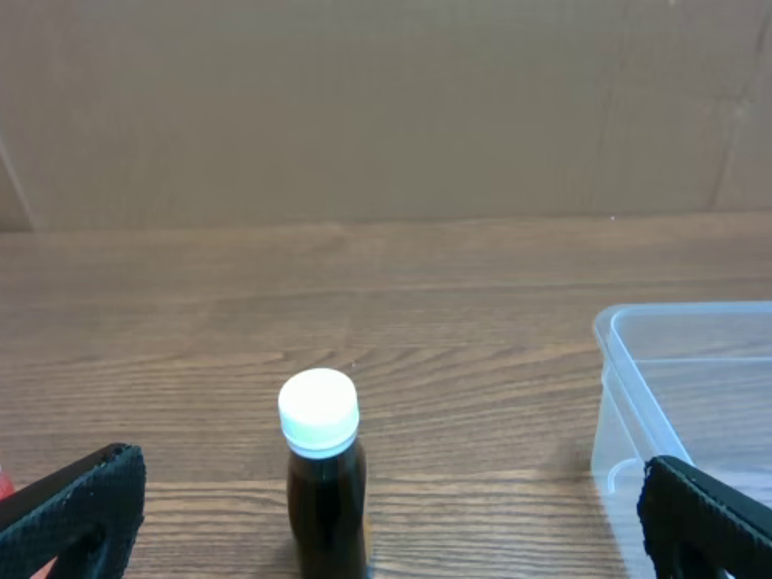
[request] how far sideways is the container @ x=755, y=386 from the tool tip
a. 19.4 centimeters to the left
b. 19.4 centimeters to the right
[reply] b
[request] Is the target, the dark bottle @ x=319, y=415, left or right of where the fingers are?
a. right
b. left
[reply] b
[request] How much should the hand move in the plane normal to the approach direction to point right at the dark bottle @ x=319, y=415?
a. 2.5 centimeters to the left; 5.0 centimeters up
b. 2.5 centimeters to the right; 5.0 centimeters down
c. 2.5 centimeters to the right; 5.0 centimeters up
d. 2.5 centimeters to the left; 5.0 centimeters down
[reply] d
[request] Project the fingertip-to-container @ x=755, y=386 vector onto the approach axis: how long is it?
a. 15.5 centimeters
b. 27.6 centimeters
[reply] a
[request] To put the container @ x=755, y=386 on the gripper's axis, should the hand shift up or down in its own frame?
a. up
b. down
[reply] b
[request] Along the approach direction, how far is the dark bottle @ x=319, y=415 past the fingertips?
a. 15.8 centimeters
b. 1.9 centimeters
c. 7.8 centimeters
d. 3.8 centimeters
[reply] c
